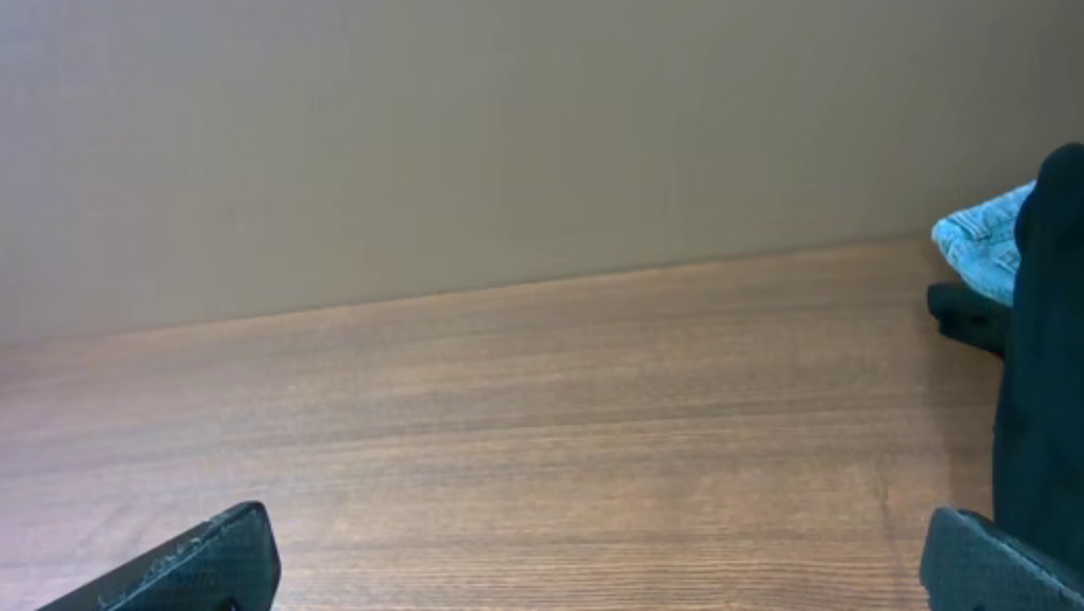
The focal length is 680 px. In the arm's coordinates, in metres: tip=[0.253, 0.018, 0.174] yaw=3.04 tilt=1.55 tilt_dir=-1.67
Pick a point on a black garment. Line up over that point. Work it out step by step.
Black garment: at (970, 315)
Spot straight below the gripper: below the picture
Gap right in the picture ≈ 0.207 m
Gap up in the picture ≈ 0.326 m
Picture right, in the arm's axes = (cos(yaw), sin(yaw)) = (cos(3.04), sin(3.04)) = (-0.995, 0.101)
Picture up, in the arm's axes = (-sin(yaw), cos(yaw)) = (-0.101, -0.995)
Move = gap right × picture right + gap up × picture up = 0.207 × (-0.995, 0.101) + 0.326 × (-0.101, -0.995) = (-0.239, -0.303) m
Target = tip + move = (0.253, 0.018) + (-0.239, -0.303) = (0.014, -0.285) m
Distance to move = √((-0.239)² + (-0.303)²) = 0.386 m
Lined up to begin with (within 0.02 m)? 0.386 ≥ 0.02, so no
